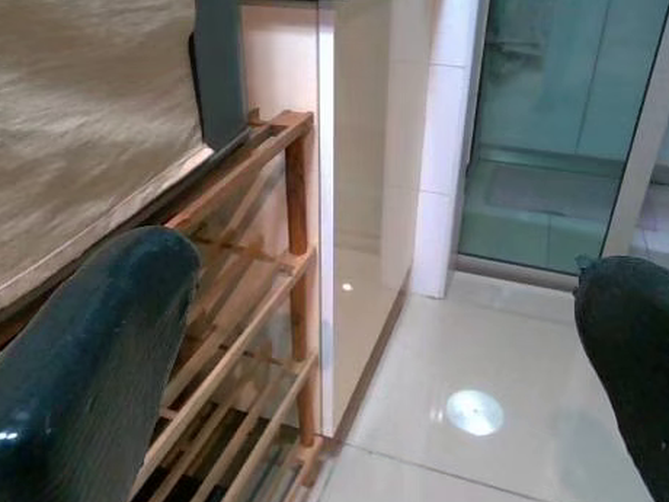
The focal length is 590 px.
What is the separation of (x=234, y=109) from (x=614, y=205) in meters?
0.917

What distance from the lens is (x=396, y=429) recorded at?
0.994 m

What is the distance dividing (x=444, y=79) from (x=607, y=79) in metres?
0.331

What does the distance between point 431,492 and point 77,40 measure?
81.2 cm

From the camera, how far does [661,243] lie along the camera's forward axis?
4.645 feet

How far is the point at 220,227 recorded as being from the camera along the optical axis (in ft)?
2.105

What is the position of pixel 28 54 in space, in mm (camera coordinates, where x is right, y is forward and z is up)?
(-160, 301, 103)

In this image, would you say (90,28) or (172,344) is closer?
(172,344)

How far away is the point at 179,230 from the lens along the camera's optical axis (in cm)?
44.8

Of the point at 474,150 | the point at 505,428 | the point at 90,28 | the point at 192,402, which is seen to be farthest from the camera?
the point at 474,150

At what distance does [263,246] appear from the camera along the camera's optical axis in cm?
71.5

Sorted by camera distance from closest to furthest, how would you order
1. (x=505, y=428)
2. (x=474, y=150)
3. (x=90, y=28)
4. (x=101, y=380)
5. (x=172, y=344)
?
(x=101, y=380)
(x=172, y=344)
(x=90, y=28)
(x=505, y=428)
(x=474, y=150)

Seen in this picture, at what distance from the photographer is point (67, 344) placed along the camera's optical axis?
0.211ft

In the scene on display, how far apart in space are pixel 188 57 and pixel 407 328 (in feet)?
2.822

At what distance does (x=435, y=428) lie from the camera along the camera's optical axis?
0.997 metres

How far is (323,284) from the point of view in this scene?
77.7 cm

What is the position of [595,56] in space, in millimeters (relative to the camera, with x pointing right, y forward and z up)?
(490, 1071, 366)

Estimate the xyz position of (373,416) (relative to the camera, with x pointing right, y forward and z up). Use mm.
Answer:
(65, 1016, -279)

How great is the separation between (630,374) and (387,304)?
997 millimetres

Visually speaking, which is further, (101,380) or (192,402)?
(192,402)

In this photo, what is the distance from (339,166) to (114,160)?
364 millimetres

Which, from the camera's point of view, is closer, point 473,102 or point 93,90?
point 93,90

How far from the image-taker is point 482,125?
1.201 m
